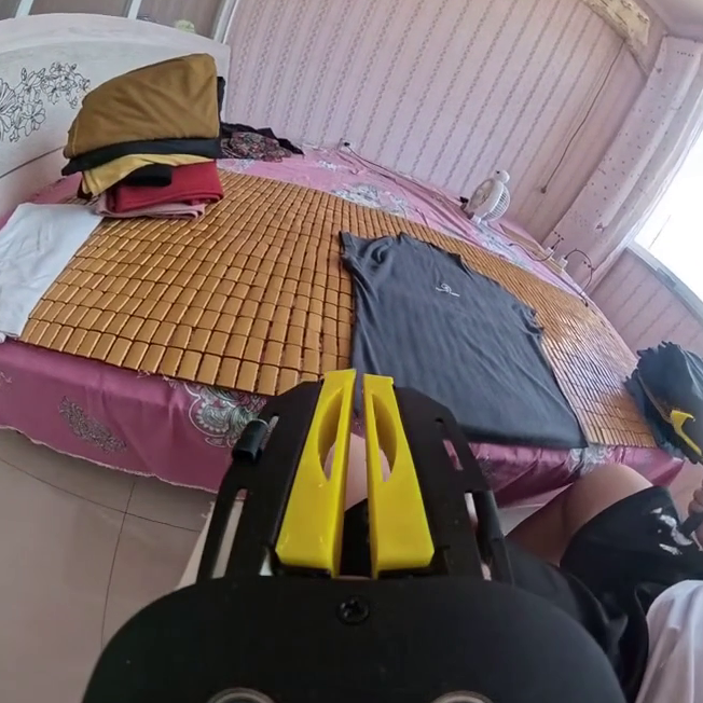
the depth at the point at [165, 128]?
1: 0.151 m 2: 0.476 m 3: 0.847 m 4: 0.268 m
2: 0.476 m
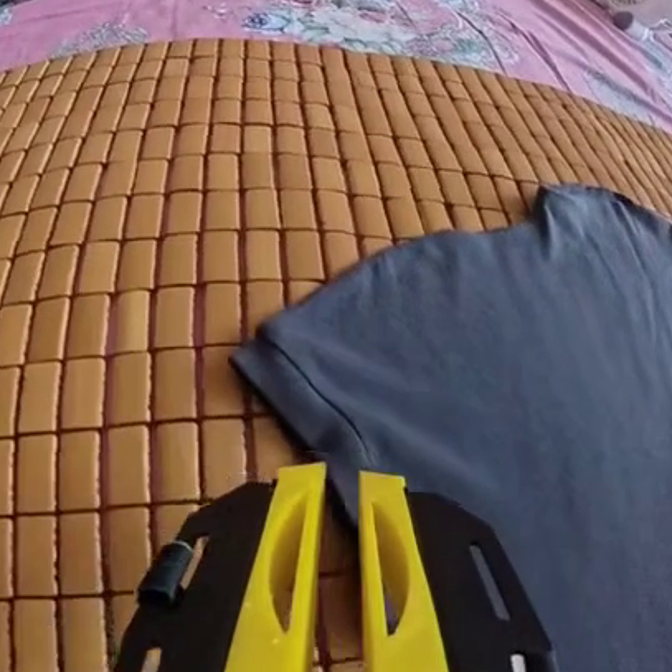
the depth at the point at [492, 268]?
1: 0.207 m 2: 0.906 m 3: 0.338 m 4: 0.554 m
3: 0.338 m
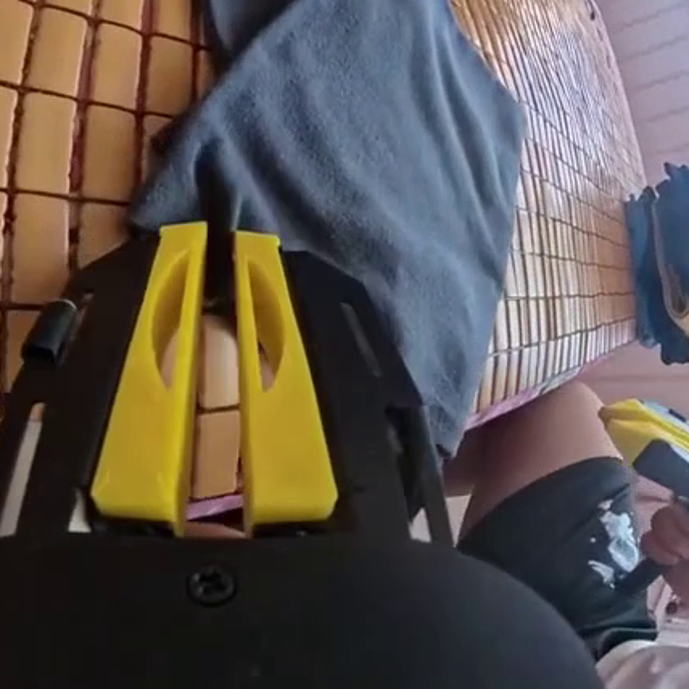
the depth at the point at [354, 435]?
1: 0.054 m 2: 0.079 m
2: 0.079 m
